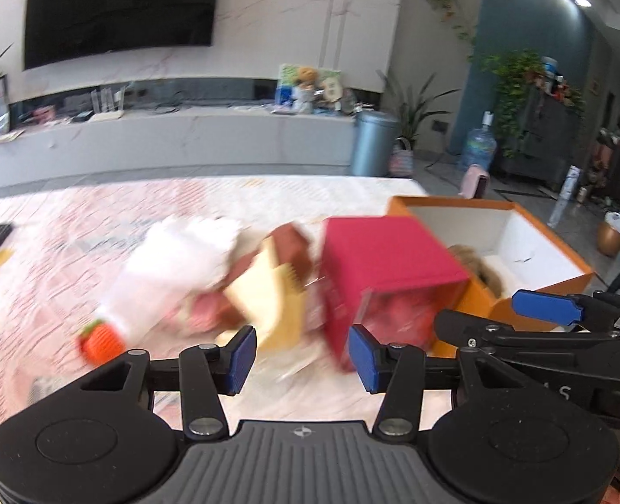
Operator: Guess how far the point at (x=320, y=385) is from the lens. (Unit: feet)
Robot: 1.0ft
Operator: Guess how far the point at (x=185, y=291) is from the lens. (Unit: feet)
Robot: 1.1ft
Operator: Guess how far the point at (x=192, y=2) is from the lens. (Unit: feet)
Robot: 4.1ft
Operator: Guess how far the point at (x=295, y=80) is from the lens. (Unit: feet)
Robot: 5.8ft
